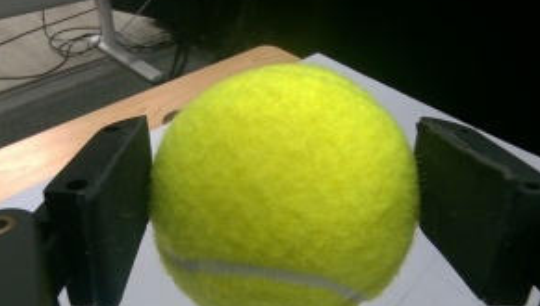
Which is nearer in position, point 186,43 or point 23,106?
point 23,106

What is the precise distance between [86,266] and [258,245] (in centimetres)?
3.4

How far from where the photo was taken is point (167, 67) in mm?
1979

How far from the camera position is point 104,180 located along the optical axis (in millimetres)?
75

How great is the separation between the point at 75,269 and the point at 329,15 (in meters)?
1.41

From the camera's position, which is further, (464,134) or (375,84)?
(375,84)

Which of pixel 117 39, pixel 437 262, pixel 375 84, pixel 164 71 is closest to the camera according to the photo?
pixel 437 262

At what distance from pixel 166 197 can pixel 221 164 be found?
1.6 centimetres

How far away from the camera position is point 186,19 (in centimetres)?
190.1

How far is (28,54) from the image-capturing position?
1.96m

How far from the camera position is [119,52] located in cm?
196.5

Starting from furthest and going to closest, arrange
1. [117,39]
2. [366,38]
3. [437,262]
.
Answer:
[117,39], [366,38], [437,262]

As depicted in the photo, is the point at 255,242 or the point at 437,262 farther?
the point at 437,262

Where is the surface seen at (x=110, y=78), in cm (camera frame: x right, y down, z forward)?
(-74.2, -34.3, 186.8)

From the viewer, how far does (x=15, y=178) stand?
39.3 centimetres

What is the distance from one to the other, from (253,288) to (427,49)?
1.09 meters

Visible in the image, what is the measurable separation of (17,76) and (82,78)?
11.02 inches

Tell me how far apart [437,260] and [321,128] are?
12.50 inches

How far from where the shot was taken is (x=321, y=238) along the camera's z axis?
0.07 metres

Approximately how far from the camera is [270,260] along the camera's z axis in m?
0.07

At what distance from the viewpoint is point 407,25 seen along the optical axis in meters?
1.10

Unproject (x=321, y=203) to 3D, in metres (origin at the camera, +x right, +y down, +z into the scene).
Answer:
(0.009, 0.009, 0.068)

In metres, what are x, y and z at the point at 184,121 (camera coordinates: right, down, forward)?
(-0.017, -0.006, 0.081)
